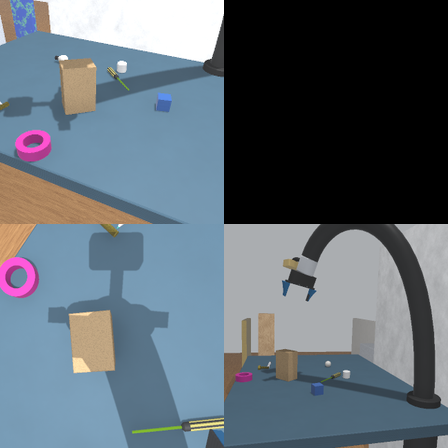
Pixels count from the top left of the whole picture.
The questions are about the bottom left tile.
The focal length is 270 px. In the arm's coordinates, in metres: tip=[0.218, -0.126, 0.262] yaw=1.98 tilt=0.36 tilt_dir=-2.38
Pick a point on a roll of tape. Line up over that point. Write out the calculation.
Roll of tape: at (9, 270)
Going straight down, the gripper lands at: (103, 371)
Offset right in the image ≈ -0.139 m
Offset up in the image ≈ 0.125 m
Image right, in the arm's axes = (cos(yaw), sin(yaw)) = (cos(1.98), sin(1.98)) = (-0.398, 0.917)
Image up, in the arm's axes = (-sin(yaw), cos(yaw)) = (-0.917, -0.398)
Move = offset right × image right + offset up × image up = -0.139 × (-0.398, 0.917) + 0.125 × (-0.917, -0.398) = (-0.059, -0.177) m
Goal = tip + move = (0.218, -0.126) + (-0.059, -0.177) = (0.159, -0.303) m
Distance to move = √((-0.059)² + (-0.177)²) = 0.187 m
Lined up before the move (within 0.02 m)? 0.187 ≥ 0.02, so no
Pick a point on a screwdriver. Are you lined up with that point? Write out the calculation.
Screwdriver: at (194, 425)
Going straight down, the gripper lands at: (103, 371)
Offset right in the image ≈ 0.114 m
Offset up in the image ≈ -0.079 m
Image right, in the arm's axes = (cos(yaw), sin(yaw)) = (cos(1.98), sin(1.98)) = (-0.398, 0.917)
Image up, in the arm's axes = (-sin(yaw), cos(yaw)) = (-0.917, -0.398)
Move = offset right × image right + offset up × image up = 0.114 × (-0.398, 0.917) + (-0.079) × (-0.917, -0.398) = (0.027, 0.136) m
Goal = tip + move = (0.218, -0.126) + (0.027, 0.136) = (0.245, 0.010) m
Distance to move = √(0.027² + 0.136²) = 0.139 m
Lined up (within 0.02 m)? 0.139 ≥ 0.02, so no
